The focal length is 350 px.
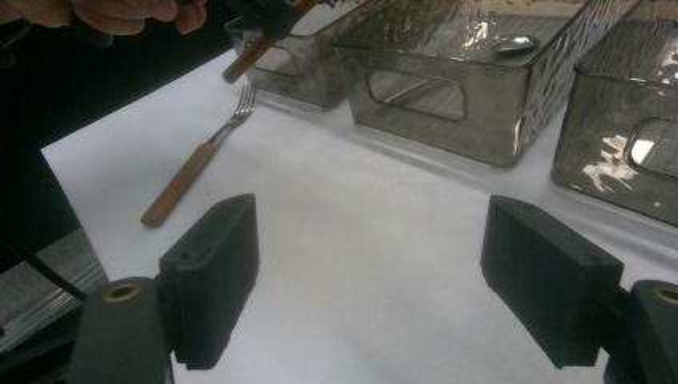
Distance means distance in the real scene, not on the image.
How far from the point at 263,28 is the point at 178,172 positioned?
0.186m

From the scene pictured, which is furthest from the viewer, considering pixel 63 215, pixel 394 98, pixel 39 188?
pixel 63 215

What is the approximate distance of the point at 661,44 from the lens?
0.973ft

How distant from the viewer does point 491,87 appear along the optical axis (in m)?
0.204

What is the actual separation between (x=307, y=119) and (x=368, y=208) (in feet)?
0.478

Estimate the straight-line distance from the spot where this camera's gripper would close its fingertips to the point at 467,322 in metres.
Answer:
0.104

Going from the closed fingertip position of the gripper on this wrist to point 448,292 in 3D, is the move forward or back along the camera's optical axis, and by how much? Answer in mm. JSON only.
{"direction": "forward", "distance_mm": 77}

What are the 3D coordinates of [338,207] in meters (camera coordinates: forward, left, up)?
(0.255, 0.000, -0.011)

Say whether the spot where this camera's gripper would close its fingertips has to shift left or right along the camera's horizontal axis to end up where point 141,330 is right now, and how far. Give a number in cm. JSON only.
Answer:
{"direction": "left", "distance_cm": 4.0}

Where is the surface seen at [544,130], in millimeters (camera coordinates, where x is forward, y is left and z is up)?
(259, -154, 46)

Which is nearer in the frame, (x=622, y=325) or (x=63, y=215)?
(x=622, y=325)

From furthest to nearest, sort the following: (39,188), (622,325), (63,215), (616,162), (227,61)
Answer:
(63,215), (39,188), (227,61), (616,162), (622,325)

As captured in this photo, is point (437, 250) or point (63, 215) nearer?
point (437, 250)

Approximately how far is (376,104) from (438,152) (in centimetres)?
6.4

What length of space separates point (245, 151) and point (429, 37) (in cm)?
22.7

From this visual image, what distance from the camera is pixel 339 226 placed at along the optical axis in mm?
241

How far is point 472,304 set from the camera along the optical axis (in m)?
0.181

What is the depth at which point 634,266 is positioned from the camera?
0.574 feet

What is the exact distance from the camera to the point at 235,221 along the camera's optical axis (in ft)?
0.271

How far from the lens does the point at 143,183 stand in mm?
340

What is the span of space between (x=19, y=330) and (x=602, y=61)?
1497 mm

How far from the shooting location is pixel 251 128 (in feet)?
1.197

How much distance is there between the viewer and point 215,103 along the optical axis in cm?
43.1

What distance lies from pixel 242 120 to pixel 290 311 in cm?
24.4

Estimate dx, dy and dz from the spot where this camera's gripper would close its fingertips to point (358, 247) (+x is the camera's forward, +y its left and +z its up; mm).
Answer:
(112, -4, -29)

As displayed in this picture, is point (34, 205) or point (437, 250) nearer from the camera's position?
point (437, 250)

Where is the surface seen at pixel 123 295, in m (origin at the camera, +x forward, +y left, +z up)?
(0.064, 0.040, -0.019)
